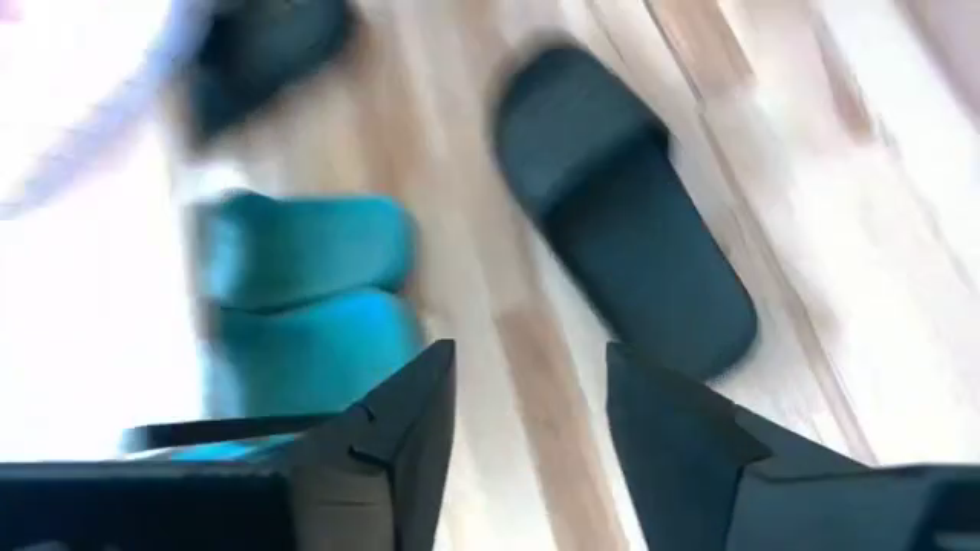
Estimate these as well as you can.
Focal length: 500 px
Input: how wide would u say the black slide near x=584, y=140 is
A: 126 mm
B: 84 mm
Output: B
Input: Which would the camera see as farther away: the black slide near x=584, y=140 or the tucked green slide near x=291, y=251?
A: the black slide
B: the tucked green slide
Output: B
Input: So how long's the black slide near x=584, y=140?
A: 369 mm
B: 229 mm
Output: B
